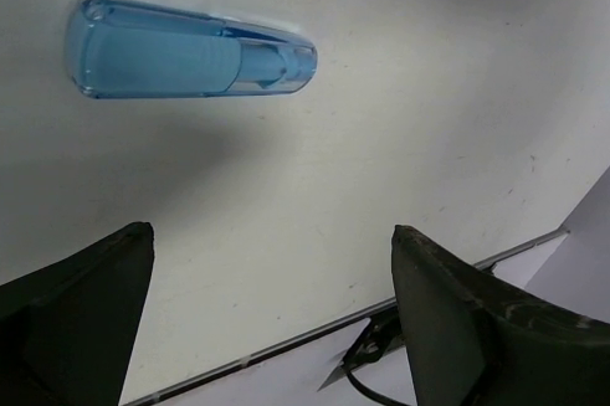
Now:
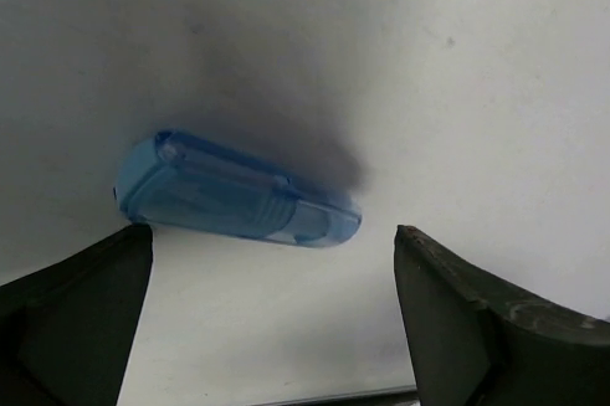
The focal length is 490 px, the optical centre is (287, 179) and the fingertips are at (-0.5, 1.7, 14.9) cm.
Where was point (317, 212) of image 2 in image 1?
[266, 50]
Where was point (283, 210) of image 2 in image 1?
[231, 54]
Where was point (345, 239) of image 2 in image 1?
[308, 74]
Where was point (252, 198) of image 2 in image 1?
[193, 46]
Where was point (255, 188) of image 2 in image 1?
[191, 35]
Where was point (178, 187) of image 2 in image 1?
[116, 46]
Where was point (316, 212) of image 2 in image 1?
[265, 50]
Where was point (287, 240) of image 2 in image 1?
[252, 89]
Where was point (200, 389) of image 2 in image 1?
[270, 312]
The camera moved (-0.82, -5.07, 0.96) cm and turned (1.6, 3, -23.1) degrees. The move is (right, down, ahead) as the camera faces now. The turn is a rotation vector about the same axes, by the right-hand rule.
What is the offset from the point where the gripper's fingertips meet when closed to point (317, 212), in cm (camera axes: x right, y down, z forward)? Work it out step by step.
In image 1: (266, 50)
Lens distortion: small
With the camera's turn undone = (266, 50) rotated by (-1.6, -3, 23.1) degrees = (291, 61)
Shift in y = 61 - 212 = -151 px
Pixels from centre = 61 - 179 = -118 px
Depth = (focal length * move down - pixels from centre * move ahead) / shift = (490 * (-5.07) - (-118) * 0.96) / (-151) = (-2484.3 - (-113.28)) / (-151) = -2371.02 / (-151) = 15.7 cm
Right of the camera = (x - centre x) * depth / focal length = (317 - 287) * 15.7 / 490 = 1.0 cm
Down from the camera = (y - centre y) * depth / focal length = (212 - 179) * 15.7 / 490 = 1.1 cm
From the fingertips = (right, down, depth) - fingertips = (1.0, 1.1, 15.7) - (-0.5, 1.7, 14.9) = (1.5, -0.6, 0.8) cm
Is that point where the fingertips would close? maybe
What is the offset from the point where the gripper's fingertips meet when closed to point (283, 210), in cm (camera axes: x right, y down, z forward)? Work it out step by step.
In image 1: (231, 54)
Lens distortion: small
With the camera's turn undone = (231, 54) rotated by (-1.6, -3, 23.1) degrees = (257, 51)
Shift in y = 51 - 210 = -159 px
Pixels from centre = 51 - 179 = -128 px
Depth = (focal length * move down - pixels from centre * move ahead) / shift = (490 * (-5.07) - (-128) * 0.96) / (-159) = (-2484.3 - (-122.88)) / (-159) = -2361.42 / (-159) = 14.9 cm
Right of the camera = (x - centre x) * depth / focal length = (283 - 287) * 14.9 / 490 = -0.1 cm
Down from the camera = (y - centre y) * depth / focal length = (210 - 179) * 14.9 / 490 = 0.9 cm
From the fingertips = (right, down, depth) - fingertips = (-0.1, 0.9, 14.9) - (-0.5, 1.7, 14.9) = (0.4, -0.8, 0.0) cm
Is that point where the fingertips would close? yes
